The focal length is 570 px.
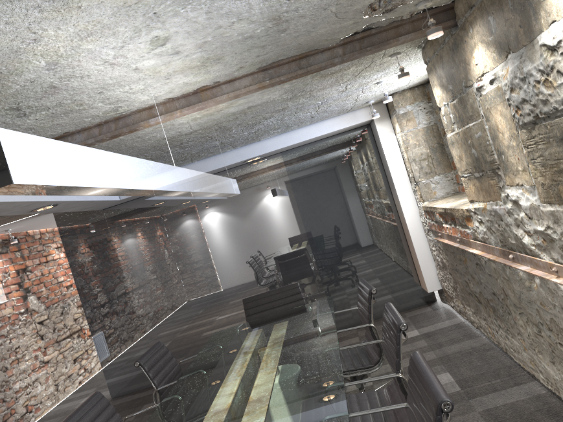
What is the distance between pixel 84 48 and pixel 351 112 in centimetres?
403

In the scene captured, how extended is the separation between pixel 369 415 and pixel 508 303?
1.42 metres

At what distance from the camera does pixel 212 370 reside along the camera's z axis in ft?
10.2

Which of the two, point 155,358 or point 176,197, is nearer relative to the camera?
point 155,358

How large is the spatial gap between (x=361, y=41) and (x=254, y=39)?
75 cm

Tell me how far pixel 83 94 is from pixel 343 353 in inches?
87.0

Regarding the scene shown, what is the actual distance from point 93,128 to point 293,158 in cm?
329

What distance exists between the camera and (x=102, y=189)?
156 centimetres

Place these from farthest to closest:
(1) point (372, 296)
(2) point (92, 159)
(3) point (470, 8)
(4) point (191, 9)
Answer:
(1) point (372, 296) > (3) point (470, 8) > (4) point (191, 9) > (2) point (92, 159)

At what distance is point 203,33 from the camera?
216cm

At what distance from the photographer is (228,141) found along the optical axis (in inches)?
202

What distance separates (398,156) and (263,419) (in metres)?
3.98

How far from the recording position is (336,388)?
86.9 inches

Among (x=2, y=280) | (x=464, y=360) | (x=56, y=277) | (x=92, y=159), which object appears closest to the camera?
(x=92, y=159)

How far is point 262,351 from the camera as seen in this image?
10.4 feet

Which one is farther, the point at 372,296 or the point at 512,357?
the point at 512,357

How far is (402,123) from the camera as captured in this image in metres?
5.36

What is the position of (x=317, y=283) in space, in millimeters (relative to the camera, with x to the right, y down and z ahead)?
(384, 784, 6181)

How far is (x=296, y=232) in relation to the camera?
6182 mm

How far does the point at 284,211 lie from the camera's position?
6.18m

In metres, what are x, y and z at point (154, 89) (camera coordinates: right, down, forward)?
(-0.60, -0.57, 2.71)

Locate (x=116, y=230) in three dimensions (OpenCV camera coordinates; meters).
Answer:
(-1.81, 0.22, 6.30)

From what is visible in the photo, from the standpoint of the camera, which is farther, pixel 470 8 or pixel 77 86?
pixel 470 8
